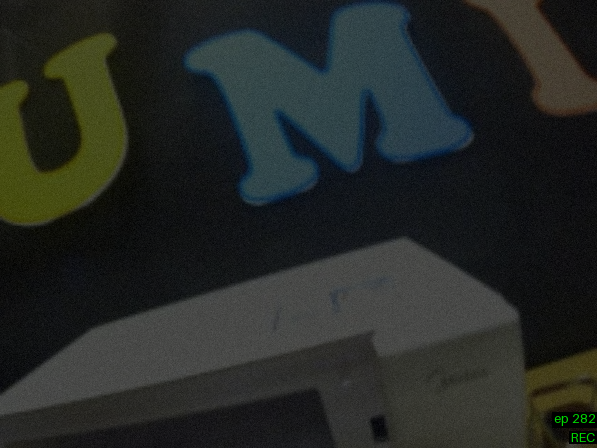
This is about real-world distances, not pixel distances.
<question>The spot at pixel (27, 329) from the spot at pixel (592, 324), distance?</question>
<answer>91.2 cm.</answer>
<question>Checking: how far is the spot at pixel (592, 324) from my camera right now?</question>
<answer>58.8 cm.</answer>
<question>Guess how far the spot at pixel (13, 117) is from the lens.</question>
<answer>62.1 cm.</answer>
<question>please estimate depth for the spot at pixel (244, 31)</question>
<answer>62.9 cm.</answer>
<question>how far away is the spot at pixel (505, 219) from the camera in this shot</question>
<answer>60.8 cm.</answer>
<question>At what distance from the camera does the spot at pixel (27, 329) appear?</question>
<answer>60.4 cm.</answer>
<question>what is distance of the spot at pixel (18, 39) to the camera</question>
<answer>63.3 cm.</answer>
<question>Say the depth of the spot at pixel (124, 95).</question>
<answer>62.3 cm.</answer>
